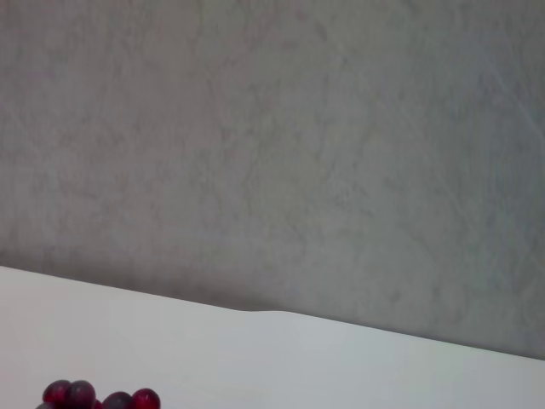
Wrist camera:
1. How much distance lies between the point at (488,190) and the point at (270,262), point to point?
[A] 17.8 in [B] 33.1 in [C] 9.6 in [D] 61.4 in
C
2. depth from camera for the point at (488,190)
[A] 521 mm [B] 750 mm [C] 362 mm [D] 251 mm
A
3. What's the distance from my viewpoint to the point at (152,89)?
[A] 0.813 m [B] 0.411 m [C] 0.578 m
C
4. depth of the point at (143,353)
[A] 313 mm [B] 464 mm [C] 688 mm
B
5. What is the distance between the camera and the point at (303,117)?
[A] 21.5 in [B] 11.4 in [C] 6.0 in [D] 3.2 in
A
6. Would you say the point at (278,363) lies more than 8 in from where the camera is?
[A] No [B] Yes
B
